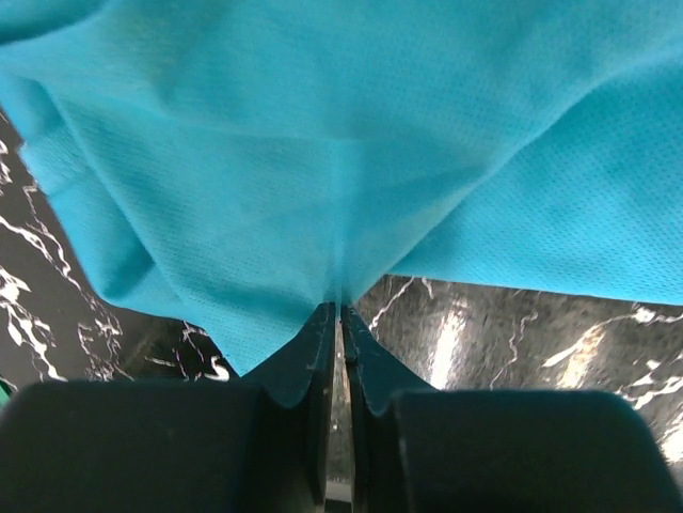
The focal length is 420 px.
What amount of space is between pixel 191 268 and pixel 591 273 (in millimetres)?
130

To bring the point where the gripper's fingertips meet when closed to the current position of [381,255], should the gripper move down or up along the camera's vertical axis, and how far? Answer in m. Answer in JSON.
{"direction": "up", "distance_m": 0.021}

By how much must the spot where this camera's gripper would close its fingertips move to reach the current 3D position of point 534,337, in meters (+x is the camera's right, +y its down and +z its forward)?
(0.074, 0.010, 0.006)

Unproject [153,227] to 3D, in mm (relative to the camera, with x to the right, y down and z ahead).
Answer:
(-64, -11, 140)

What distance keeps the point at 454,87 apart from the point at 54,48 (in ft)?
0.36

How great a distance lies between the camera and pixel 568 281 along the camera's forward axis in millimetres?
129

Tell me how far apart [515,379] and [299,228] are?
10.9 cm

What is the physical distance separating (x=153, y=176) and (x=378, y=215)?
7.4 centimetres

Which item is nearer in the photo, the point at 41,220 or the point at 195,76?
the point at 195,76

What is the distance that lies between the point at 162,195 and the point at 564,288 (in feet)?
0.43

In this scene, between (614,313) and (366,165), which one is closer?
(366,165)

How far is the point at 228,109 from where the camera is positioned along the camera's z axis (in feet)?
0.39

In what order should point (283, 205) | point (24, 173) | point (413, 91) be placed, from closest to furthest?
point (413, 91), point (283, 205), point (24, 173)

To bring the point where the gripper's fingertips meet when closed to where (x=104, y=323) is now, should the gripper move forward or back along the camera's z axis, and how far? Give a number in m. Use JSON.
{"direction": "forward", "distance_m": 0.047}

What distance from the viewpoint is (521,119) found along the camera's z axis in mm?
107

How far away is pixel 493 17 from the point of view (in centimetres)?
9.9

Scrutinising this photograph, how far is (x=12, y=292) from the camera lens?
7.68 inches

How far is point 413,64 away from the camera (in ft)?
0.35

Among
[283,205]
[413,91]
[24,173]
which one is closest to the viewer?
[413,91]

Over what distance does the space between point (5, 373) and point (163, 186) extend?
0.19 m

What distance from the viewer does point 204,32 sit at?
0.11 m

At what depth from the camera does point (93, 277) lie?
0.15 metres

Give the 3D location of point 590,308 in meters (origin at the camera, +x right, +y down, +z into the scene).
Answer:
(0.086, 0.017, 0.144)

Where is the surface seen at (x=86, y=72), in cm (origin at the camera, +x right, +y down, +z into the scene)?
(-7.3, -5.4, 11.7)

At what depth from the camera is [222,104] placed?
11.8 centimetres

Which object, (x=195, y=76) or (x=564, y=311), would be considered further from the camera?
(x=564, y=311)

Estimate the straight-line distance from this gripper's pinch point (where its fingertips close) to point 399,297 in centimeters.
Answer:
2.5
